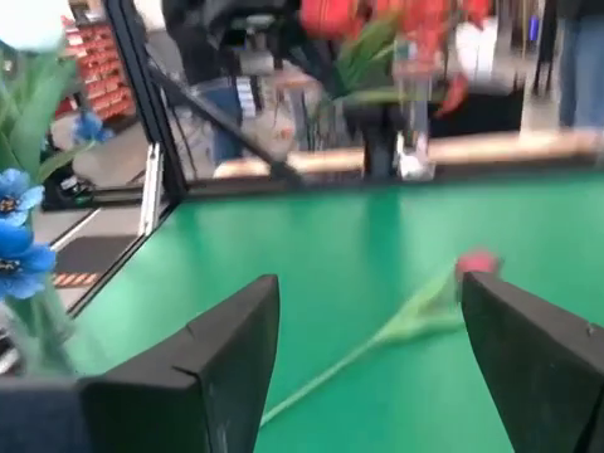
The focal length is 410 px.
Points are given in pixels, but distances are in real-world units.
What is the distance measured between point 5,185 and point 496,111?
228.6cm

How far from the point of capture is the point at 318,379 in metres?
0.344

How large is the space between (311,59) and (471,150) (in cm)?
41.3

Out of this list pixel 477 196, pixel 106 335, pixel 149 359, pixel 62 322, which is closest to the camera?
pixel 149 359

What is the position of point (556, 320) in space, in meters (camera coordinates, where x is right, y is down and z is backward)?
(0.047, 0.017, -0.072)

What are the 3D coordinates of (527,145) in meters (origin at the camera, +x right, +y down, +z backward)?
(0.390, -0.140, -0.679)

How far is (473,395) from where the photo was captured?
0.305m

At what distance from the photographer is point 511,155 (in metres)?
0.655

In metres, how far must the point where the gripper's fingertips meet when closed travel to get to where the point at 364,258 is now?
0.388

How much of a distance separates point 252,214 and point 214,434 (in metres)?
0.589

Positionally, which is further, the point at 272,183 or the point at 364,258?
the point at 272,183

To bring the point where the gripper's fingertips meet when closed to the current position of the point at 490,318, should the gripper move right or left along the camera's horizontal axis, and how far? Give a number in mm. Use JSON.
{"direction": "right", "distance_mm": 25}

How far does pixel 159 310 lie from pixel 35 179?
248 millimetres

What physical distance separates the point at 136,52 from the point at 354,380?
0.570 meters

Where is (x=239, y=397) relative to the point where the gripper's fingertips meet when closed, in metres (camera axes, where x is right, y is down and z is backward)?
(-0.028, 0.013, 0.034)

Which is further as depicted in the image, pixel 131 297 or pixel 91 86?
pixel 91 86

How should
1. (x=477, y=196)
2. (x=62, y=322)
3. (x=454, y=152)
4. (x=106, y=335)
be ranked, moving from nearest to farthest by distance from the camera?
(x=62, y=322) → (x=106, y=335) → (x=477, y=196) → (x=454, y=152)

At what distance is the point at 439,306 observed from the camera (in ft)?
1.295

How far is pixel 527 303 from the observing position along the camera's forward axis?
0.263 ft

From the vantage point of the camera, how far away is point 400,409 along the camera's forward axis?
0.307m

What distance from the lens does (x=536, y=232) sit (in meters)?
0.479

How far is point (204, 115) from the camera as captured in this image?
65.8 cm

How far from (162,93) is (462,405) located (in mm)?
610

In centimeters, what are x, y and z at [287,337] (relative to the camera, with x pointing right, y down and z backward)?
(-1.3, 10.8, -39.5)

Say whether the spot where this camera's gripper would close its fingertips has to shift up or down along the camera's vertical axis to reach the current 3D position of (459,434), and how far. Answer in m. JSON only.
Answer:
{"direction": "down", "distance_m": 0.129}

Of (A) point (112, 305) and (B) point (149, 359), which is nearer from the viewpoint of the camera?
(B) point (149, 359)

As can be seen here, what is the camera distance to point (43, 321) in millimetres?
294
